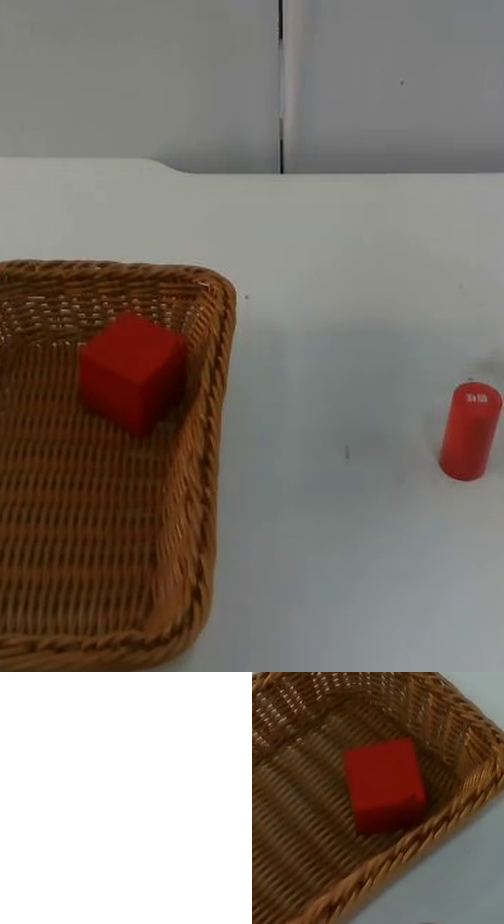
Q1. Give the depth of the surface at (494,884) relative to the camera.
A. 0.048 m
B. 0.226 m
C. 0.489 m
D. 0.104 m
A1. C.

Q2. Estimate the distance between the camera and the cube at (385,785).
A. 4.708 m
B. 2.167 m
C. 0.459 m
D. 0.997 m
A2. C.

Q3. How far off is the basket at (440,689) from the surface at (336,841)?
A. 0.074 m
B. 0.139 m
A3. B.

